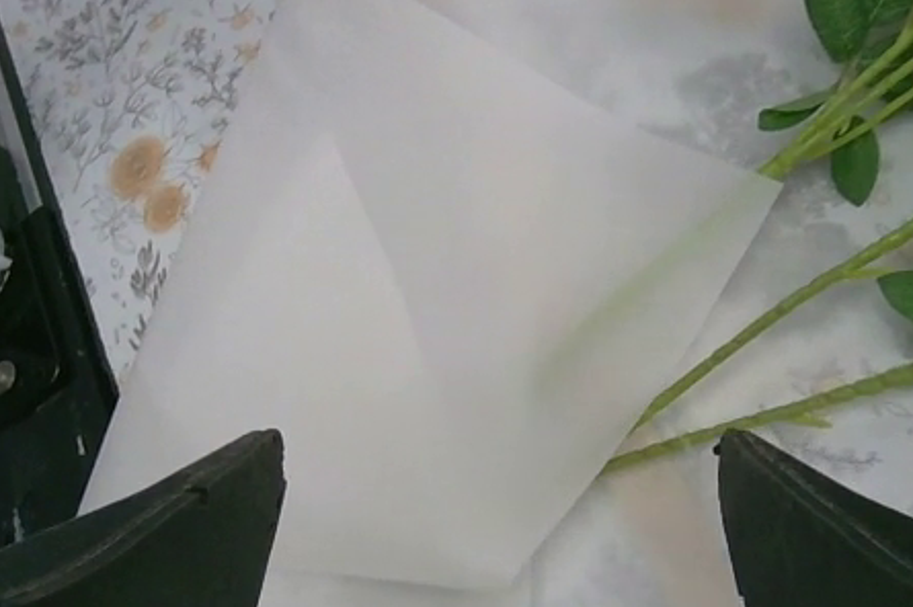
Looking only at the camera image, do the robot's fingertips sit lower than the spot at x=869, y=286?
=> Yes.
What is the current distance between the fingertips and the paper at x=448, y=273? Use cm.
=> From the fingertips, the distance to the paper at x=448, y=273 comes to 18.8 centimetres.
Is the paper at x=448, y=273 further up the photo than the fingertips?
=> Yes.
